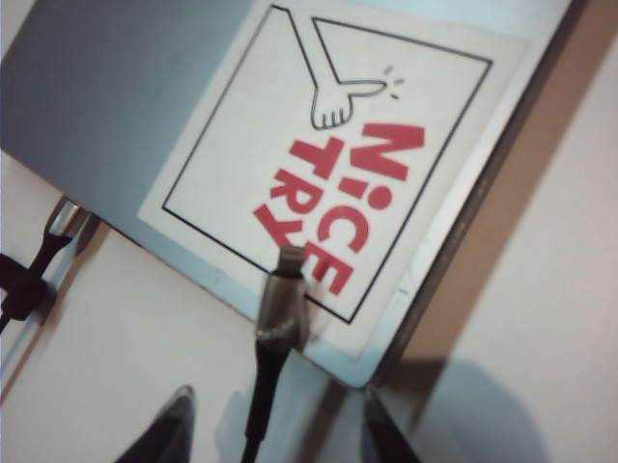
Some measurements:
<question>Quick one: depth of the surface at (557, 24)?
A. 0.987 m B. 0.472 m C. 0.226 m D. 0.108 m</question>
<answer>D</answer>
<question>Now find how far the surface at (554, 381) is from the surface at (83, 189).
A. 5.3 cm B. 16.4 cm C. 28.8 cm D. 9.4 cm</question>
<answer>B</answer>
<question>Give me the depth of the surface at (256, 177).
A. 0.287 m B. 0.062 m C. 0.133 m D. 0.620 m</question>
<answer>C</answer>
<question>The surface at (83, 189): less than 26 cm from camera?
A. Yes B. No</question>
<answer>A</answer>
